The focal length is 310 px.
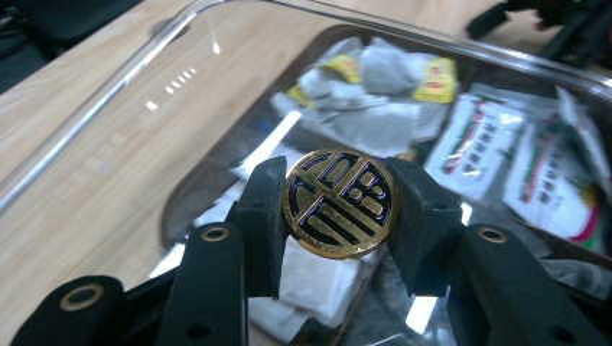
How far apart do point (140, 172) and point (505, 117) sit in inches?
12.14

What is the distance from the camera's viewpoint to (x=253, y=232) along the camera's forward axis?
2.92 inches

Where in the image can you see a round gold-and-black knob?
(337,202)

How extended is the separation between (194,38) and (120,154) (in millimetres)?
180

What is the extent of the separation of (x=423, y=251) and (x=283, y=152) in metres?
0.18

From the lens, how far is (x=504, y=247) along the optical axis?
0.07 meters

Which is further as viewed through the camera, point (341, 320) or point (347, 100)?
point (347, 100)

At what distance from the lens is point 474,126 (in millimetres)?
213

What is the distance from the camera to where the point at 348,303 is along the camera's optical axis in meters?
0.18

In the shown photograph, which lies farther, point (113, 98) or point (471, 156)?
point (113, 98)

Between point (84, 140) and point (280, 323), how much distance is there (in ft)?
0.91

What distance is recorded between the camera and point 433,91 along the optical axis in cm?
24.7

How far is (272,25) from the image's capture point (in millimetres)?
391

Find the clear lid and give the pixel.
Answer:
(137, 92)

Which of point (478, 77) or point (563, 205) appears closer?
point (563, 205)

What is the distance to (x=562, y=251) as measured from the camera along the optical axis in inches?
6.84

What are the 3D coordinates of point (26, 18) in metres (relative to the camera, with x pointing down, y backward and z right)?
(-0.386, -0.774, -0.693)

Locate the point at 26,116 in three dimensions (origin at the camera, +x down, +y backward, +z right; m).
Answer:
(-0.062, -0.337, -0.303)

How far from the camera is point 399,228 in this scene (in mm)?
90
